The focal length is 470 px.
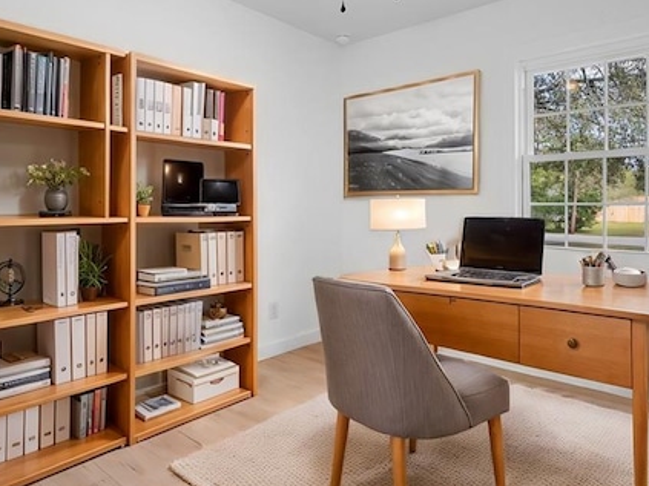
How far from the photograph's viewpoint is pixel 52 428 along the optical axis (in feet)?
7.83

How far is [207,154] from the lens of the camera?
3160 millimetres

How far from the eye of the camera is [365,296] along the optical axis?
59.5 inches

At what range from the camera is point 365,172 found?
4020mm

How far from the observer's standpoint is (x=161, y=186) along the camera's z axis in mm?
2935

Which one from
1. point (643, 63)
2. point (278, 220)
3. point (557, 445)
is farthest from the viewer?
point (278, 220)

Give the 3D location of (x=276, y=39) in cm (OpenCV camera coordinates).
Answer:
(-37, -162, 362)

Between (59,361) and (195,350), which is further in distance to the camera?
(195,350)

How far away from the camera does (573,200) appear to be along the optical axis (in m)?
2.96

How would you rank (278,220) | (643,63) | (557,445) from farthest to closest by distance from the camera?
(278,220), (643,63), (557,445)

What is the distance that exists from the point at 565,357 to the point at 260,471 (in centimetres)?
137

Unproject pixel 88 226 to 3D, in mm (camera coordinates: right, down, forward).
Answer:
(-1285, -102, 2695)

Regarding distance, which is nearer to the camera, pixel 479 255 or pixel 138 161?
pixel 479 255

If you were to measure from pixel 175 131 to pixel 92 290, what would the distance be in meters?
0.96

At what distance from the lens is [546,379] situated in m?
3.07

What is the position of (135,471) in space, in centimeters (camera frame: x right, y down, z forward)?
(-82, 100, 222)

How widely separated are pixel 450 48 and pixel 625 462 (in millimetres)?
2857

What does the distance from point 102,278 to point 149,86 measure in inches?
41.4

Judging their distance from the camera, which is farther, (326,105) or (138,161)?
(326,105)

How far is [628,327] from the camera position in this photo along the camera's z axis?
151 centimetres

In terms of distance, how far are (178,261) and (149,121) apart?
862 mm

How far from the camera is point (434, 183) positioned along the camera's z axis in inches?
141

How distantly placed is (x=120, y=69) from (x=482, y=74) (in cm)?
236
